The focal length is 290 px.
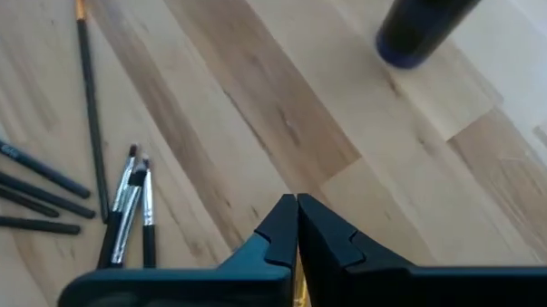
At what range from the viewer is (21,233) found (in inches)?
6.30

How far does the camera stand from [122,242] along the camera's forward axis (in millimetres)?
154

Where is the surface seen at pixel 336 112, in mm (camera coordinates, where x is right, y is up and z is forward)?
(36, 24, 170)

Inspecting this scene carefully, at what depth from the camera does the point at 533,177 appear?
159mm

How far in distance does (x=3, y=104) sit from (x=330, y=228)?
0.692 ft

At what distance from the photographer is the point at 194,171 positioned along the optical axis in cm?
16.5

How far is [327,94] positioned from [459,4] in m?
0.074

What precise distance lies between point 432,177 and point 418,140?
0.021m

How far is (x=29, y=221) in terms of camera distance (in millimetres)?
159

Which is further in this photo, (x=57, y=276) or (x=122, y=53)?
(x=122, y=53)

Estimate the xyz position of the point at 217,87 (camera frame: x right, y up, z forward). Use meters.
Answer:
(-0.033, 0.039, 0.175)

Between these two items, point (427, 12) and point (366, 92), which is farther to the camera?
point (366, 92)

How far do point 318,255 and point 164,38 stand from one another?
16.6 cm

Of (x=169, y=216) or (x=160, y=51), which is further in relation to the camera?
(x=160, y=51)

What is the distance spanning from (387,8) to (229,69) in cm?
10.5

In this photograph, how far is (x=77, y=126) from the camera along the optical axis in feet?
0.565

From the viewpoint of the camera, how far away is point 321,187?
16.1 centimetres

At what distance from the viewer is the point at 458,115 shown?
168 millimetres

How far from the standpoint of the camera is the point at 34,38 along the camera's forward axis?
185 mm

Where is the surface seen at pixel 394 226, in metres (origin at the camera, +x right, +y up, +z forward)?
(0.064, -0.039, 0.156)

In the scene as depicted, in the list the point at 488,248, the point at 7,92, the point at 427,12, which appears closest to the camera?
the point at 427,12

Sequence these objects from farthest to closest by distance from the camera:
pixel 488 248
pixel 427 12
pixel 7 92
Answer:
1. pixel 7 92
2. pixel 488 248
3. pixel 427 12

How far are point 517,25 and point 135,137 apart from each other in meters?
0.238
